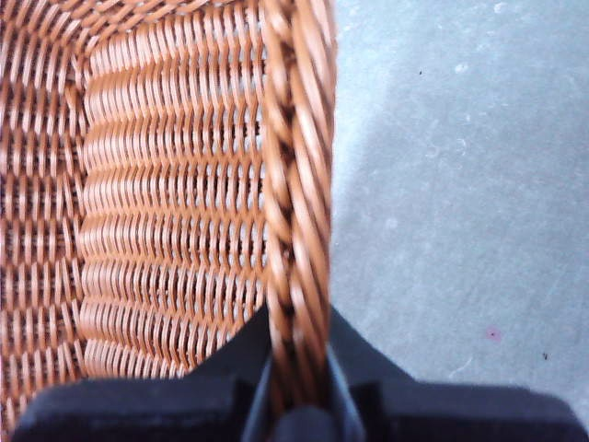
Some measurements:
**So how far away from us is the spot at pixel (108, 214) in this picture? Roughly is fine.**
about 0.22 metres

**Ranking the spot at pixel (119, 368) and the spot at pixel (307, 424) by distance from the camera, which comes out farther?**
the spot at pixel (119, 368)

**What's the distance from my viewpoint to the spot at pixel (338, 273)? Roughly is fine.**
about 0.39 metres

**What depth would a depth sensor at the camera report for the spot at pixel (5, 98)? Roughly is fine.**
about 0.21 metres

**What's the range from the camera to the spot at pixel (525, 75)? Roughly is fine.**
about 0.40 metres

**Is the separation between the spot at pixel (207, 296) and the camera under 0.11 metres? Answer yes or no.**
no

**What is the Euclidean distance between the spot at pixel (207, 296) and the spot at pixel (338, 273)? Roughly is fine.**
about 0.22 metres

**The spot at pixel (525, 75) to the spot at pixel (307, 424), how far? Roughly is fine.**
about 0.42 metres

